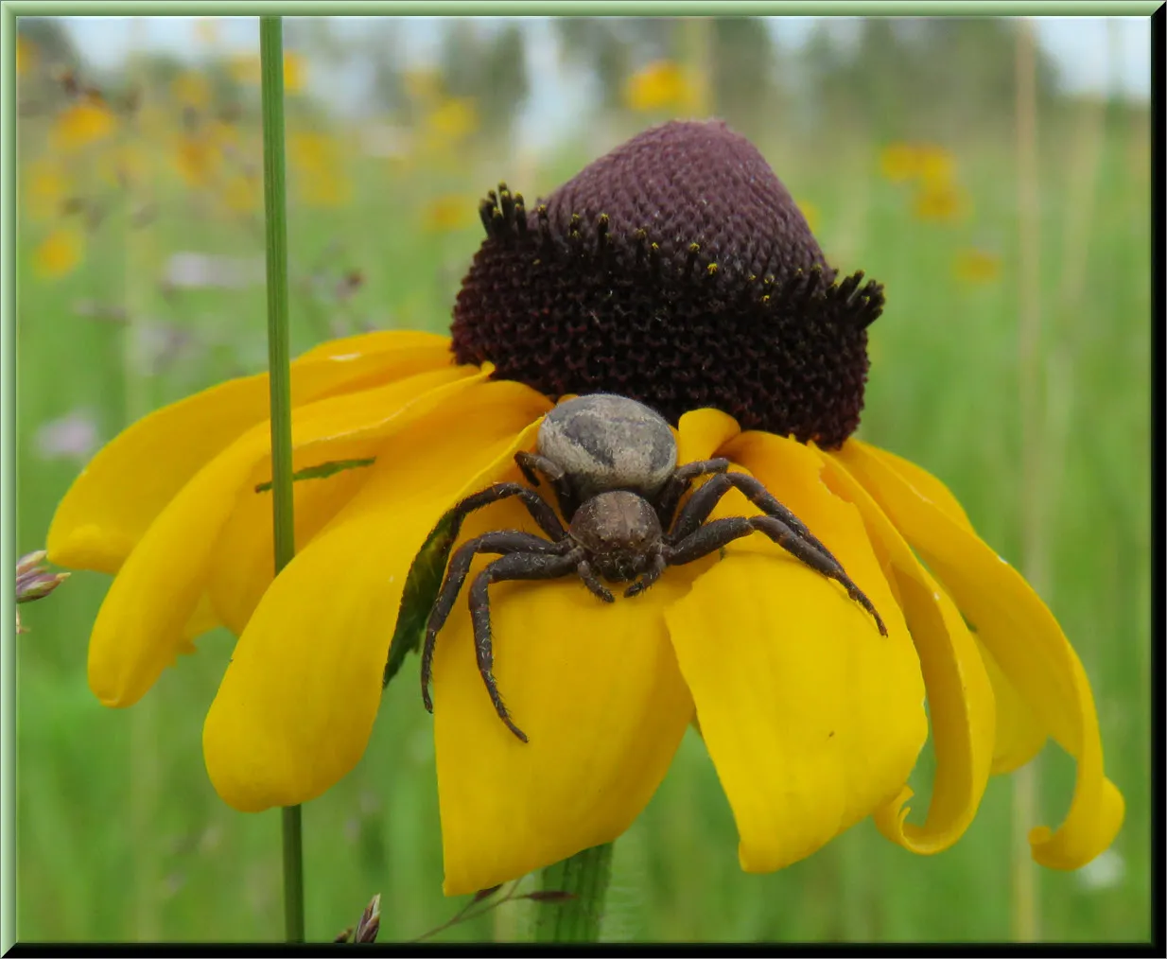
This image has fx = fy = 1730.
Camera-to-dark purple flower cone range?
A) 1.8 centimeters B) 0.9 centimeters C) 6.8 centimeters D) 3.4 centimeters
C
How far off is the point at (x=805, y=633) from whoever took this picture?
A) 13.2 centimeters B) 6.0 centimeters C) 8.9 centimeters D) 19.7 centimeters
B
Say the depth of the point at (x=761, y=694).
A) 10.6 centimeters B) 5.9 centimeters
B
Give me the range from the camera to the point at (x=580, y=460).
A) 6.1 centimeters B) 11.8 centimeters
A
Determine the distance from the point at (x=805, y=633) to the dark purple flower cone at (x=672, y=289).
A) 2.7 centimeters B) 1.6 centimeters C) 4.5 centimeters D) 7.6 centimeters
B
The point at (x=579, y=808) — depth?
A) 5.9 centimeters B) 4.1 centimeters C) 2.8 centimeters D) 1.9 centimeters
A
